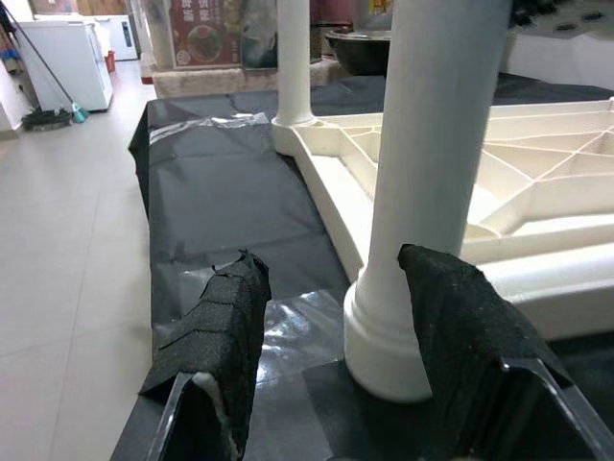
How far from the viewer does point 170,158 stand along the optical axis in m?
0.446

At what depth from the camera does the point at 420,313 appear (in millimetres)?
91

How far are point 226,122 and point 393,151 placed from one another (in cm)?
47.4

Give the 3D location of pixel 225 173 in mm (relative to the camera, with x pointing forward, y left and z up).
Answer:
(405, 88, 59)

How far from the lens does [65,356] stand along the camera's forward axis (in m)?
1.068

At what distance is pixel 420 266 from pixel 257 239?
20.9 cm

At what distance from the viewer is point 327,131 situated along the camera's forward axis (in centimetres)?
42.4

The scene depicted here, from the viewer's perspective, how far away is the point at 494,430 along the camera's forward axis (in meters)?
0.065

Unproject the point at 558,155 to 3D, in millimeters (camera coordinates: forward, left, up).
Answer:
(341, -217, 66)

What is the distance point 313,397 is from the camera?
0.176 meters

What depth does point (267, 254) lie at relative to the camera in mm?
275

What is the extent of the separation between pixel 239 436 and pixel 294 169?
352 mm

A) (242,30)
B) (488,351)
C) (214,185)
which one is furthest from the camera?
(242,30)

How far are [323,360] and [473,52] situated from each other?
147 mm

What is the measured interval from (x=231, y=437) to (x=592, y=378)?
18.3 centimetres

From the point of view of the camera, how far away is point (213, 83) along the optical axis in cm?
106.3

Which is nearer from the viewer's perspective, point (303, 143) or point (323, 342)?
point (323, 342)

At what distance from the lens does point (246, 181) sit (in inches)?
15.22

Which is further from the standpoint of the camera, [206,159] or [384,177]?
[206,159]

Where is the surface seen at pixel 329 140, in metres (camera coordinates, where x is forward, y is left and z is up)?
(0.426, -0.020, 0.098)

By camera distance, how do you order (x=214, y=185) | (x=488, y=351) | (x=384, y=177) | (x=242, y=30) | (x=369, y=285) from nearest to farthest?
(x=488, y=351) → (x=384, y=177) → (x=369, y=285) → (x=214, y=185) → (x=242, y=30)

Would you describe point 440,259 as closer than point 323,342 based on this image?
Yes

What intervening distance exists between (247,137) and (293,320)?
1.119 feet
